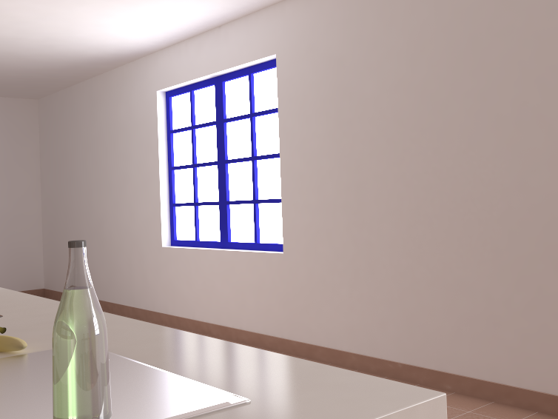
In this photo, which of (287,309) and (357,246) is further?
(287,309)

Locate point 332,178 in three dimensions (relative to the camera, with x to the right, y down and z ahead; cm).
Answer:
(35, -20, 430)

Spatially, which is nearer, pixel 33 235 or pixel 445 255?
pixel 445 255

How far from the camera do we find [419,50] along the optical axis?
3.72 meters

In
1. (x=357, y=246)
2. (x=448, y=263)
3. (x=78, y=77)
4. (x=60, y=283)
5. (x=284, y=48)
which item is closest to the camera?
(x=448, y=263)

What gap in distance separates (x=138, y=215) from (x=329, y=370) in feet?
18.0

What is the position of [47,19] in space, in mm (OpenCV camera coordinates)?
(-1720, -1411, 4837)

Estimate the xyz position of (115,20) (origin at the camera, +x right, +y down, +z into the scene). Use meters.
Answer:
(-1.24, -1.43, 4.92)

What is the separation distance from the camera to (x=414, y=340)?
12.6ft

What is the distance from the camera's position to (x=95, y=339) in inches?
31.7

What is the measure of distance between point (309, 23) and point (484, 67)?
1417 mm

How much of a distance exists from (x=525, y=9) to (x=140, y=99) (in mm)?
3947

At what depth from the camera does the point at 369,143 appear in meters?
4.04

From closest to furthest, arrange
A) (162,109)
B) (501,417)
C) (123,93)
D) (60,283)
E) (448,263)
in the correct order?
(501,417), (448,263), (162,109), (123,93), (60,283)

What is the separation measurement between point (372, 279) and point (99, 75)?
4.20 metres

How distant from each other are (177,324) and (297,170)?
6.83 ft

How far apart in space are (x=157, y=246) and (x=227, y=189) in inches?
44.0

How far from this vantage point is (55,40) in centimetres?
544

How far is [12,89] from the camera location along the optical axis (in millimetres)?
7522

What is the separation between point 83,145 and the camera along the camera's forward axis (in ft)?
23.8

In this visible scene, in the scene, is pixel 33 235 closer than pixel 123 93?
No

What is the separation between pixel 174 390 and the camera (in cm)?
96

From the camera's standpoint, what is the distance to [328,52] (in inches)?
168
